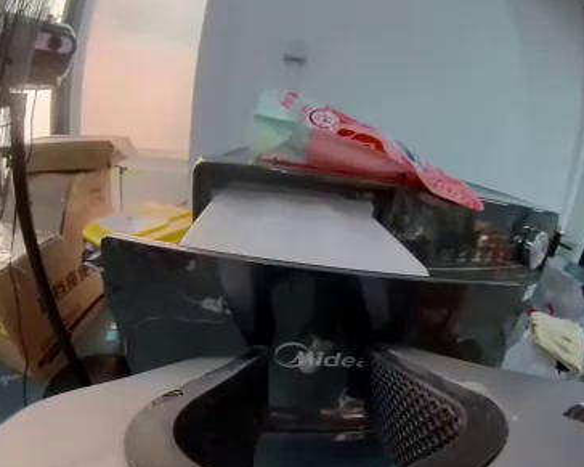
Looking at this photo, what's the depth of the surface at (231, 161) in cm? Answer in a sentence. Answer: I'd say 23.5 centimeters.
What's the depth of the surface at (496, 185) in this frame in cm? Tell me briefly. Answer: Maybe 104.4 centimeters.
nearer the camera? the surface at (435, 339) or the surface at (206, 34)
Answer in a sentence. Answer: The surface at (435, 339) sits closer.
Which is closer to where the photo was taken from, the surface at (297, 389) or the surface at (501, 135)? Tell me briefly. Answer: The surface at (297, 389), I think.
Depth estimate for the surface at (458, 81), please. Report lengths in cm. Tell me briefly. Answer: Roughly 84.8 centimeters from the viewpoint.
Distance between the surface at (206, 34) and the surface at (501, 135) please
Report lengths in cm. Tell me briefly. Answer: Estimated: 144.8 centimeters.
